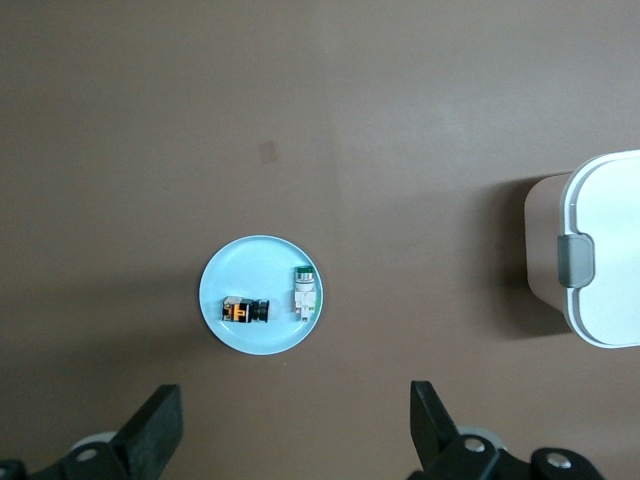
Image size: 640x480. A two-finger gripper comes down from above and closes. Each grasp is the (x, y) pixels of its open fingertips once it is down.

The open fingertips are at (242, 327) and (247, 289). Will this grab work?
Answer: Yes

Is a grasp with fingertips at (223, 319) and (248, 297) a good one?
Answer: No

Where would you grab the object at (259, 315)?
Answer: [[245, 324], [246, 291]]

